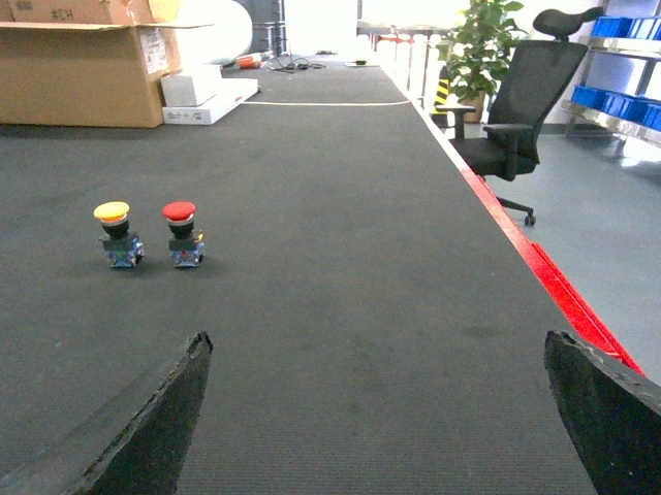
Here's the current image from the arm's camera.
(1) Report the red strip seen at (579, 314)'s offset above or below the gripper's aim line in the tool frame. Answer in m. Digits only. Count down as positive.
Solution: 0.217
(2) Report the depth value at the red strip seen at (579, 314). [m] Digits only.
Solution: 0.462
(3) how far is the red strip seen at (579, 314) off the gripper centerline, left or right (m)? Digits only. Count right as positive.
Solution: 0.255
